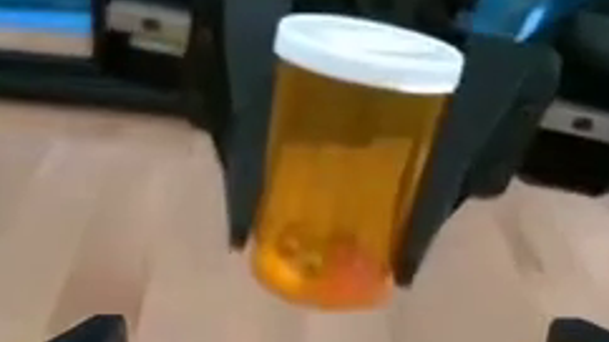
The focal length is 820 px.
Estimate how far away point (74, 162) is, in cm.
60.1
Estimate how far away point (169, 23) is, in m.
0.26
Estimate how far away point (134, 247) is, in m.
0.51
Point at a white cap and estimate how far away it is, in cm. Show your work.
Pixel: (358, 51)
Edge pixels: (278, 35), (461, 71)
Size in the image = √((461 − 278)² + (71 − 35)²) = 187 px
Physical size ≈ 4.3 cm
Depth = focal length × physical size ÷ size in the image = 820 × 4.3 ÷ 187 = 18.9 cm
